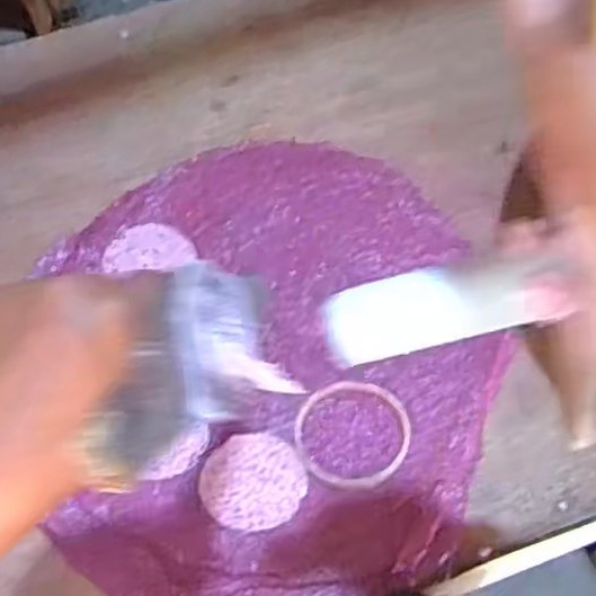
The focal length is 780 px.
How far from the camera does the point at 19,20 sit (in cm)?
89.5

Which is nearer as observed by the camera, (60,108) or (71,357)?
(71,357)

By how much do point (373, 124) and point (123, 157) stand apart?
9.54 inches

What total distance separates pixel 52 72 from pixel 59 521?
1.499 feet

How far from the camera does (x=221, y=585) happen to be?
550mm

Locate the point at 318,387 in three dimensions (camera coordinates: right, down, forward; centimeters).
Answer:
(1.7, 7.4, 63.4)

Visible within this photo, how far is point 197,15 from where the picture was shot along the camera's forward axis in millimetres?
851

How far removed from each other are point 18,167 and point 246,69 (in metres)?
0.24

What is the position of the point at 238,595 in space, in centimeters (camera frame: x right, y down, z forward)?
(-4.3, 21.6, 54.7)

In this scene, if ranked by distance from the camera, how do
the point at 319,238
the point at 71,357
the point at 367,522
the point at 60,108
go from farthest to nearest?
1. the point at 60,108
2. the point at 319,238
3. the point at 367,522
4. the point at 71,357

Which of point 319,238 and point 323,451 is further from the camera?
point 319,238

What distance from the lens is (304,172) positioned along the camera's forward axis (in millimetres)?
723

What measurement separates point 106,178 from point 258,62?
0.644 feet

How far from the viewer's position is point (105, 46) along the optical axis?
2.748ft

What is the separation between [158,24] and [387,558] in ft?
1.95

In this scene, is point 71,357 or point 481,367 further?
point 481,367

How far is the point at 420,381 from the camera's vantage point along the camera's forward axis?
24.44 inches

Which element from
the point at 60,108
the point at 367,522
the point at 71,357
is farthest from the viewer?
the point at 60,108

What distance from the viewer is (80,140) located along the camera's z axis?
0.76 metres

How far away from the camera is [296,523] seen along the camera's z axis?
0.56m

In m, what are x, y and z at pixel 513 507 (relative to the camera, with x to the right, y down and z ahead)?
(0.166, 0.161, 0.577)

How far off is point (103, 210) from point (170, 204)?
62mm

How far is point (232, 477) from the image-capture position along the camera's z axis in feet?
1.90
